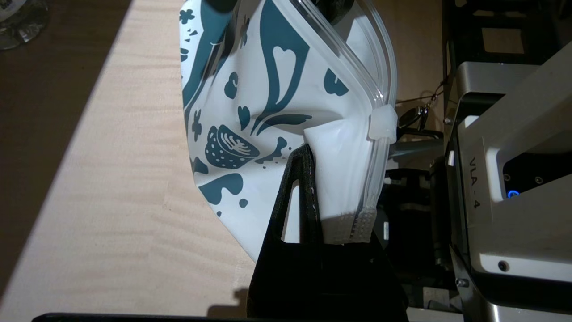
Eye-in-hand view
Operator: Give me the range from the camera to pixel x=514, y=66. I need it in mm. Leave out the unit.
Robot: 393
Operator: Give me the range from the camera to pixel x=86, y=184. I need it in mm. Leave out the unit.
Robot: 196
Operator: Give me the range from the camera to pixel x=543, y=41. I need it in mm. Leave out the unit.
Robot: 415
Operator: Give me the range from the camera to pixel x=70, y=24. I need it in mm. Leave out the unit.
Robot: 245
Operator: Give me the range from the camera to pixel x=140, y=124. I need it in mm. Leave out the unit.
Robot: 212
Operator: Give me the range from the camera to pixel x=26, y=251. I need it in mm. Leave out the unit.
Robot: 180
